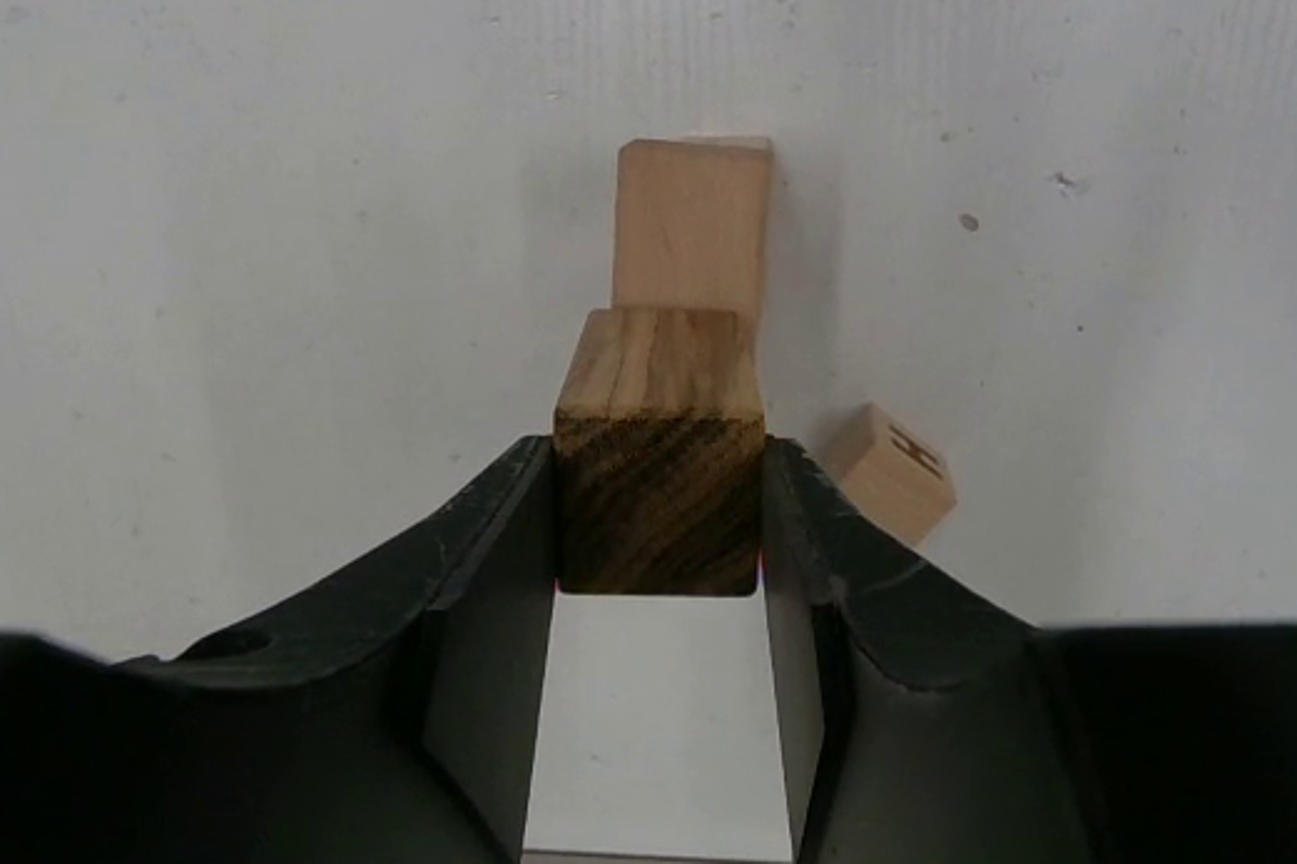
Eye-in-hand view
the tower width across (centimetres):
2.9
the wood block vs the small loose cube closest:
wood block
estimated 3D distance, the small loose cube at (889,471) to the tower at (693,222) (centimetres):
11.0
